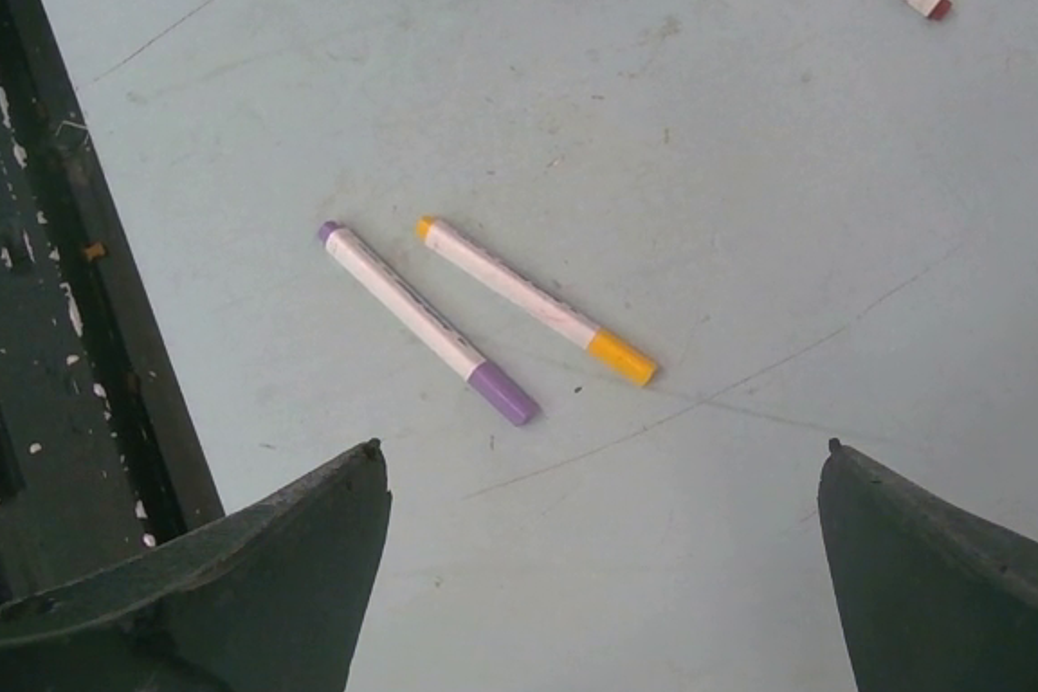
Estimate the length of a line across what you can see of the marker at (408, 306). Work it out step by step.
Actual size ~ 12.1 cm
Edge pixels: (323, 228), (530, 418)
Apparent size = sqrt((530 - 323)**2 + (418 - 228)**2) = 281 px
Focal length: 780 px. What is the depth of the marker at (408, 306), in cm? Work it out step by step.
Depth = focal length * actual size / apparent size = 780 * 12.1 / 281 = 33.6 cm
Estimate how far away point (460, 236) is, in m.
0.343
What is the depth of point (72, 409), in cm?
32.2
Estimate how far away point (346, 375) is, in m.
0.338
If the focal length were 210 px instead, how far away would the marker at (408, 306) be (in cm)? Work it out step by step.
Depth = focal length * actual size / apparent size = 210 * 12.1 / 281 = 9.0 cm
